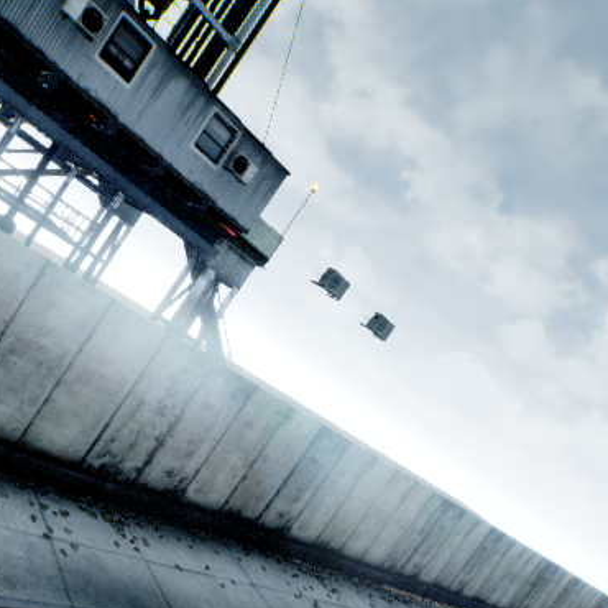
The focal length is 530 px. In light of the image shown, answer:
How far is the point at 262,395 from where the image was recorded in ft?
35.5

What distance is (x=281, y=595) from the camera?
1077 centimetres

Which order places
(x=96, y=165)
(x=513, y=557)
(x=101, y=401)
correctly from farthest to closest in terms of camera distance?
(x=513, y=557) > (x=96, y=165) > (x=101, y=401)

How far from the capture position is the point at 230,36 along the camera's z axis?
620 inches

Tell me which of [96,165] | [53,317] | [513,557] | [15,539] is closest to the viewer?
[15,539]

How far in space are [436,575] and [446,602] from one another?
2095 millimetres

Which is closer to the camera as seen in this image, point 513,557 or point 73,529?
point 73,529

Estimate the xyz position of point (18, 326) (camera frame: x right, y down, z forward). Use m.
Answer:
(-4.33, 0.35, 7.41)

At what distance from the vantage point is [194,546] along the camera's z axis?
10138 millimetres

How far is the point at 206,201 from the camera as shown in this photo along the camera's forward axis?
12681mm

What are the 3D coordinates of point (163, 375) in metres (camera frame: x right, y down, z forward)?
(-2.59, 1.33, 9.22)

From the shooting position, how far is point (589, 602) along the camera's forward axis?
30.3 meters

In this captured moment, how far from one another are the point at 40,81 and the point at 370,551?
1480cm

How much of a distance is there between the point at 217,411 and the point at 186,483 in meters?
1.71

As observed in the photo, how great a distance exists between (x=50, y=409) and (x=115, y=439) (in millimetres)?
1411

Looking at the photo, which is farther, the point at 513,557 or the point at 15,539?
the point at 513,557

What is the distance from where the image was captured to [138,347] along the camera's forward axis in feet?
28.7

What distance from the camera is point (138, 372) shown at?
29.2 feet

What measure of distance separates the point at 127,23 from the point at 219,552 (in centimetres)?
1095

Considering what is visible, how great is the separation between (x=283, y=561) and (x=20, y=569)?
7.90m

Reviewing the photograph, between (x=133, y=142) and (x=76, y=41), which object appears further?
(x=133, y=142)

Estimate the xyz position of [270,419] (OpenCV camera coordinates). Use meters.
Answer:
(-0.78, 2.55, 11.20)

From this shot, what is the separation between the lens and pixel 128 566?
7882 millimetres
